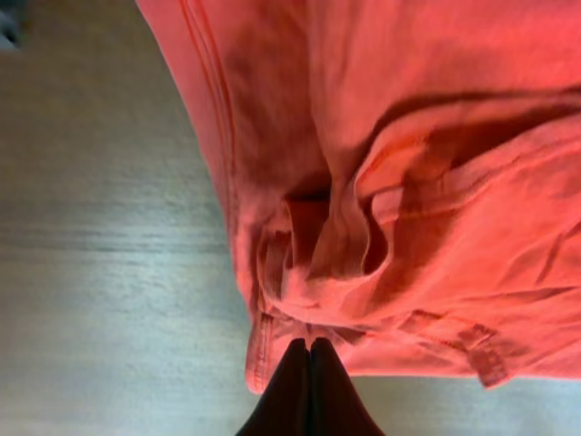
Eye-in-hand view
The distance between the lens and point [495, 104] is 14.3 centimetres.
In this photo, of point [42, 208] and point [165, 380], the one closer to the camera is point [42, 208].
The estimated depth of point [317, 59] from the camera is 13.7 centimetres.
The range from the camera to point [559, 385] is 26.0 centimetres.
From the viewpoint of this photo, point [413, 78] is 14.2 centimetres away.
